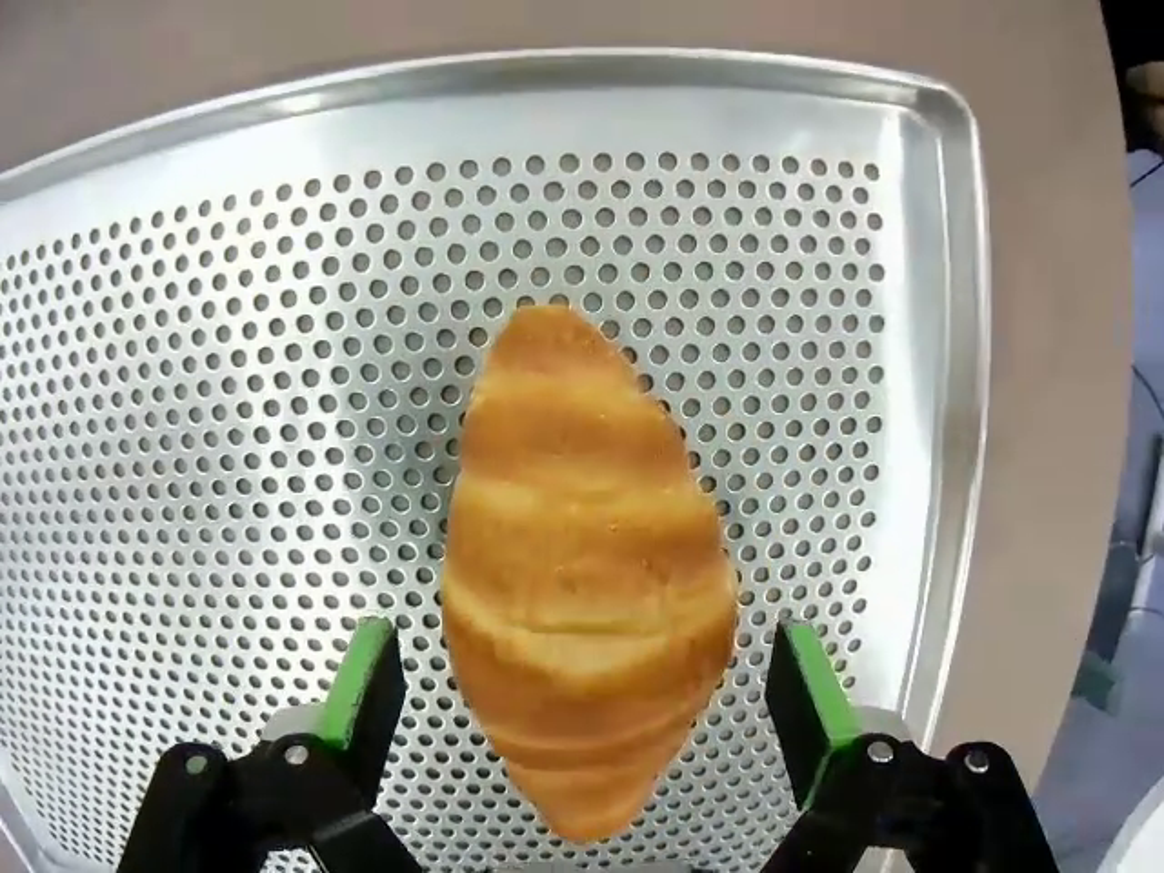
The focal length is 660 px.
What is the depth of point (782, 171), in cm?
15.6
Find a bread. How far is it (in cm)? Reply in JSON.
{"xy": [588, 586], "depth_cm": 12.7}
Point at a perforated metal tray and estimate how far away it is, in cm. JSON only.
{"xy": [260, 286], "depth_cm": 15.5}
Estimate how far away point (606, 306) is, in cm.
16.2
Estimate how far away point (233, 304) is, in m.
0.156
